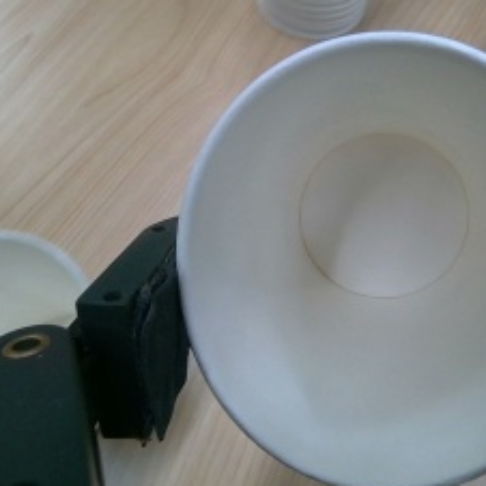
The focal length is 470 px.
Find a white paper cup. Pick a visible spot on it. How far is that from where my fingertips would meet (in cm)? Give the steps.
Where the fingertips would meet: at (355, 247), depth ≈ 11.2 cm
White paper cup: at (315, 9), depth ≈ 27.6 cm
Ahead = object depth − fingertip depth = 27.6 − 11.2 = 16.4 cm
Right of the fingertips ≈ -0.9 cm
Down from the fingertips ≈ -13.8 cm
Distance = √(ahead² + right² + down²) = √(16.4² + (-0.9)² + (-13.8)²) = 21.5 cm
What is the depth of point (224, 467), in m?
0.20
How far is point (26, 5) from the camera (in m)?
0.28
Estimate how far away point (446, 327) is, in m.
0.10
